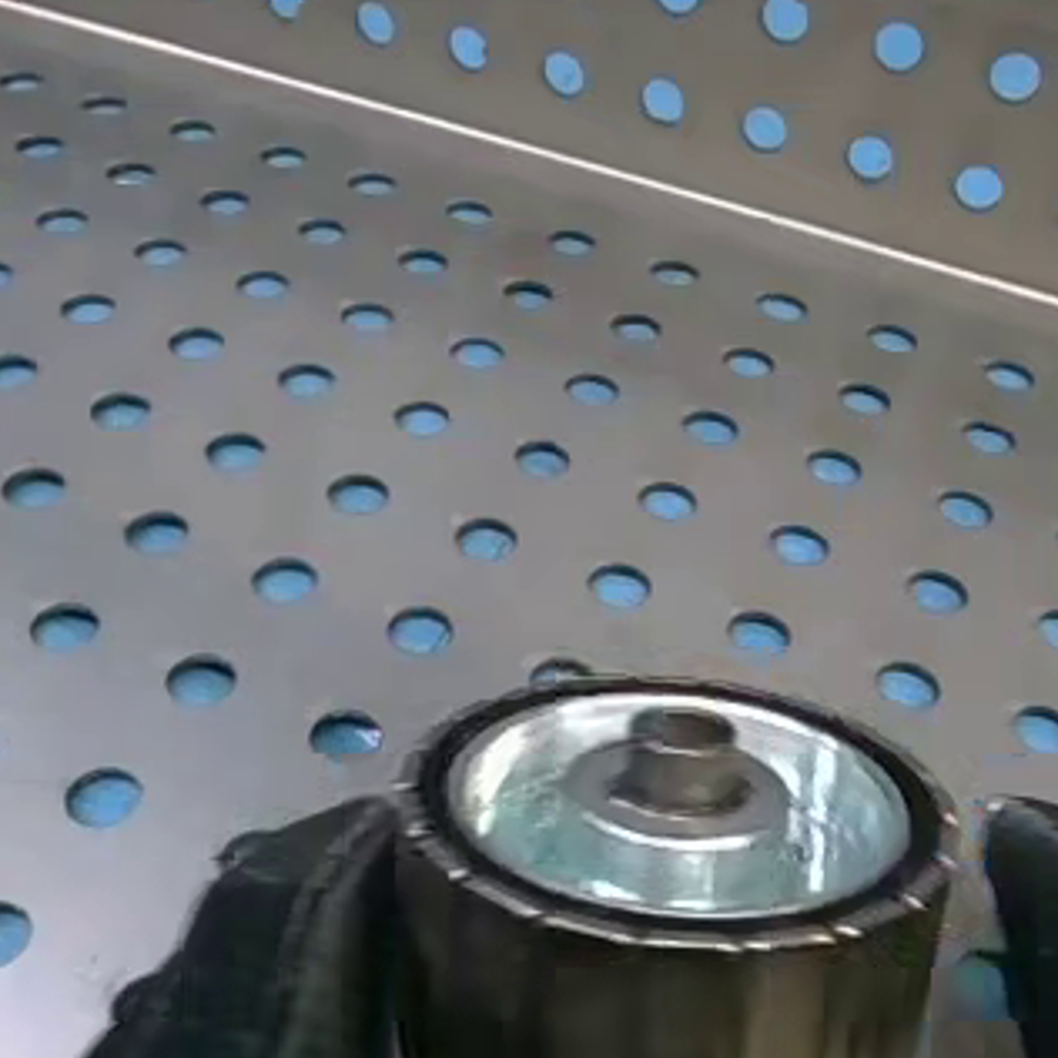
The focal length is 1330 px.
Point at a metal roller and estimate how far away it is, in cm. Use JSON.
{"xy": [671, 885], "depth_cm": 8.8}
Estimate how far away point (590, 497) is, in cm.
15.6
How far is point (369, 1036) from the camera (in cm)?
9.2
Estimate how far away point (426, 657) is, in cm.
13.6
